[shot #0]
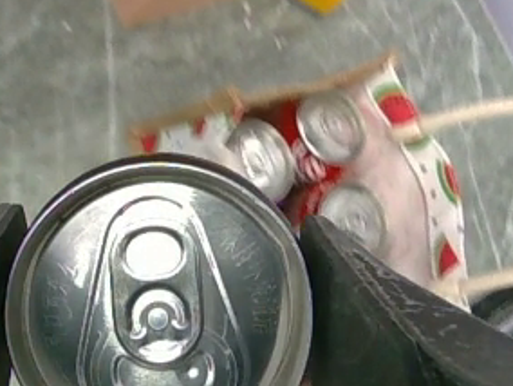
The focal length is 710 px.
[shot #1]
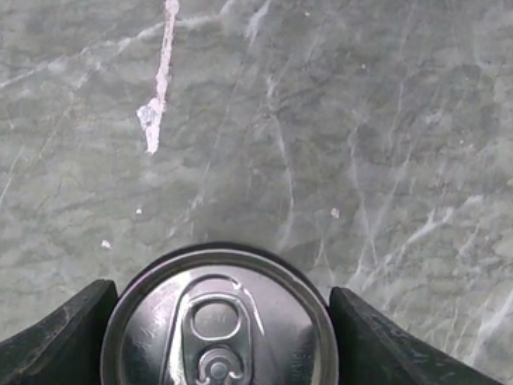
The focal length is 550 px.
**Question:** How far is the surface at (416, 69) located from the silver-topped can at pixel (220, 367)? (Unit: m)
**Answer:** Roughly 0.200 metres.

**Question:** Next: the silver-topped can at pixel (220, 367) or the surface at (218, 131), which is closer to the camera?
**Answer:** The silver-topped can at pixel (220, 367) is nearer the lens.

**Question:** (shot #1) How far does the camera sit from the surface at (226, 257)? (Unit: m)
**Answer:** Somewhere near 0.131 metres.

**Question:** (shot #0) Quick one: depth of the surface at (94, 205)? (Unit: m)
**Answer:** The camera is 0.124 metres from the surface at (94, 205).

